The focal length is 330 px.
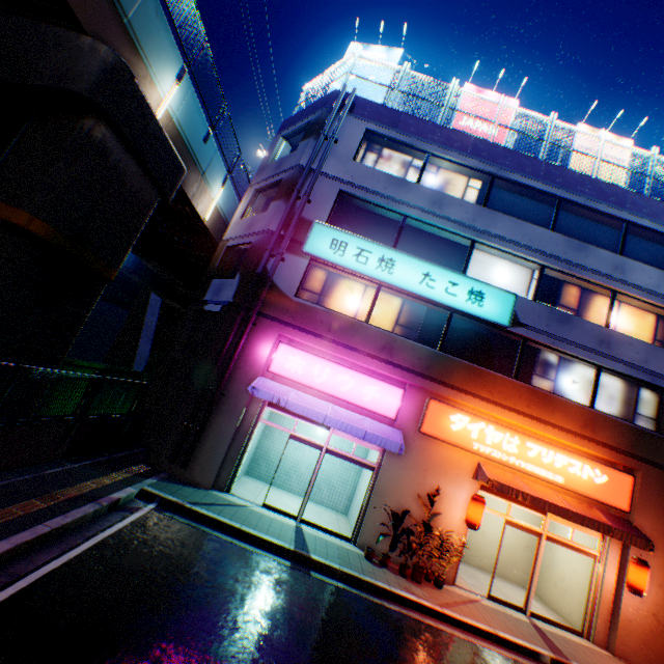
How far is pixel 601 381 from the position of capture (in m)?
12.1

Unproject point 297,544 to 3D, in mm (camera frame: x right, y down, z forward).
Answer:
(-926, 5652, 8844)

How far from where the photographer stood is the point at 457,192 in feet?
44.6

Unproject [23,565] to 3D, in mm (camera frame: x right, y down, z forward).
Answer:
(-4612, 3496, 4961)

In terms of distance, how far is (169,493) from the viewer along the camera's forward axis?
8.91m

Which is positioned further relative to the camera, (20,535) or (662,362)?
(662,362)

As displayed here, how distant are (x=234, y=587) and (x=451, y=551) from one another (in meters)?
6.49

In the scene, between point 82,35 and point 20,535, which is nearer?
point 20,535

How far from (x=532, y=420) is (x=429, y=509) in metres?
4.56

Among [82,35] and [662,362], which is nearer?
[82,35]

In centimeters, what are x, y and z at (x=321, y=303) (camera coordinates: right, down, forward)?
(-40, -106, 1233)

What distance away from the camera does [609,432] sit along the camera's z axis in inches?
436

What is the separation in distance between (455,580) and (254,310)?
1097 centimetres

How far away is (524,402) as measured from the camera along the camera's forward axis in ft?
36.7

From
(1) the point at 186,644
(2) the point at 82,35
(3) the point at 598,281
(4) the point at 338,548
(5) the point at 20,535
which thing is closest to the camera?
(1) the point at 186,644

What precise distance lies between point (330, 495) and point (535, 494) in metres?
7.29

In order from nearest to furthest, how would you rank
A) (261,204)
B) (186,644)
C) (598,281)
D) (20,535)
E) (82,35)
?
1. (186,644)
2. (20,535)
3. (82,35)
4. (598,281)
5. (261,204)

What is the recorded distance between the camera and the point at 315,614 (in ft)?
21.5

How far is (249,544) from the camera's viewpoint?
27.1ft

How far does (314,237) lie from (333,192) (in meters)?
2.05

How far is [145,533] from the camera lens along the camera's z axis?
7027 mm

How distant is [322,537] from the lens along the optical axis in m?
9.93

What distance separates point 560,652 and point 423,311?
33.1 ft
